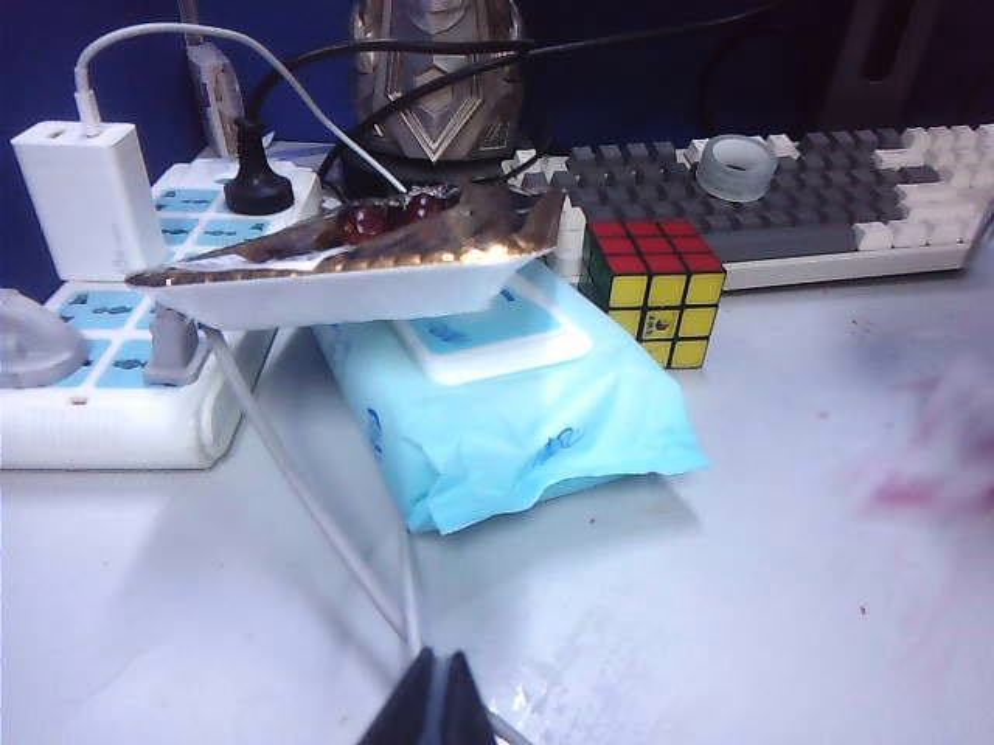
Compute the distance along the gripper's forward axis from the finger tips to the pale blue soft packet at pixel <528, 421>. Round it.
14 centimetres.
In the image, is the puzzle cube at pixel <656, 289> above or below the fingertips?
Above.
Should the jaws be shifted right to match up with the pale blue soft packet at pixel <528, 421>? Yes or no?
Yes.
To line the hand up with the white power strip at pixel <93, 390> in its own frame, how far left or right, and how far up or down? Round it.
16 centimetres left; 6 centimetres down.
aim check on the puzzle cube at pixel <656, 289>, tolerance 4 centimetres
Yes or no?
No.
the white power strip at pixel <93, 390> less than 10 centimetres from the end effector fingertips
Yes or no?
No.
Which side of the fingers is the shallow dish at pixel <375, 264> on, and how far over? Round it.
3 centimetres left.
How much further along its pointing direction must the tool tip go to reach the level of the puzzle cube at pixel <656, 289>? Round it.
24 centimetres.
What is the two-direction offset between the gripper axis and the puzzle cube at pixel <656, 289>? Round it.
8 centimetres right; 5 centimetres down.
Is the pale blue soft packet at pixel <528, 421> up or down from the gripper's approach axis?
Down.
